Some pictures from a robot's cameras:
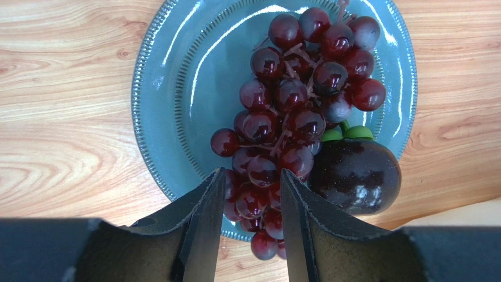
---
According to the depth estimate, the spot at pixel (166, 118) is 17.7 cm from the camera.
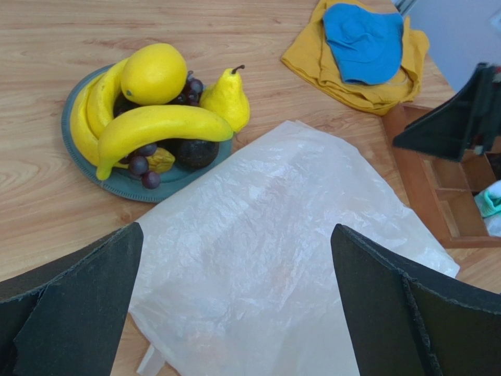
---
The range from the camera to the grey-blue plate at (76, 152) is 39.3 cm.
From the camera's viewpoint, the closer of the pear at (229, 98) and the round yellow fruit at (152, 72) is the round yellow fruit.
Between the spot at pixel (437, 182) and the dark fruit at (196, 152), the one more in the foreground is the dark fruit at (196, 152).
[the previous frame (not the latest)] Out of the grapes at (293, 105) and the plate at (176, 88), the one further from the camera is the plate.
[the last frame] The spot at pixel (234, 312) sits 39.8 cm from the camera.
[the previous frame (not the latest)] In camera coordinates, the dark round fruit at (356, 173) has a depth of 16.3 cm.
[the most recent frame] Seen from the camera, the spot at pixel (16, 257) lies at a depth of 34.4 cm.
